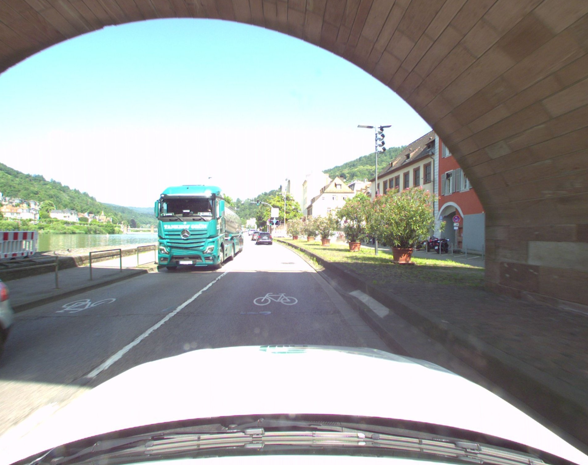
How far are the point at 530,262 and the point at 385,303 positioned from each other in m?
2.30

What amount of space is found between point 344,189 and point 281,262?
58.7 metres

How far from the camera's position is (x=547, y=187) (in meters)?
4.42

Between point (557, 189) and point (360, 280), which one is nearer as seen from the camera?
point (557, 189)

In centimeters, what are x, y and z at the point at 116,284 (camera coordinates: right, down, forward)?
(-582, 168, 945)

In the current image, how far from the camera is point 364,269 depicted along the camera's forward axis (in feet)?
29.8

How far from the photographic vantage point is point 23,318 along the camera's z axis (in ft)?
12.0

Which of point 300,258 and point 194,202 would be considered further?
point 300,258

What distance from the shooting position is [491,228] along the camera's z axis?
5797 millimetres

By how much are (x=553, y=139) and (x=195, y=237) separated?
1070 cm

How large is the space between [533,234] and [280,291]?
5.27 m

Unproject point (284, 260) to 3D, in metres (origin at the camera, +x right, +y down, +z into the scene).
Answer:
(-0.61, 1.55, 16.80)

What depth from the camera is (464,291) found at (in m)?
5.82

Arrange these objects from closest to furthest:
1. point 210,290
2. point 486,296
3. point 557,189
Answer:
point 557,189 → point 486,296 → point 210,290

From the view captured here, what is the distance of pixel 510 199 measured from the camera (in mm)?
5155

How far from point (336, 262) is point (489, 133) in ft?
23.0

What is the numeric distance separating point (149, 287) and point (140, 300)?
206 cm

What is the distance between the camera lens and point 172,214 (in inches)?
478

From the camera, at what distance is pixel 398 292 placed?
5650mm

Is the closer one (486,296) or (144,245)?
(486,296)

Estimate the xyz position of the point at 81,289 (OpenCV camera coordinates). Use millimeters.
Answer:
(-5915, 1562, 7975)

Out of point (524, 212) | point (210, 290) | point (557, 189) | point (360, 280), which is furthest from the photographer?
point (210, 290)

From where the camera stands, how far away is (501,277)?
18.2 ft
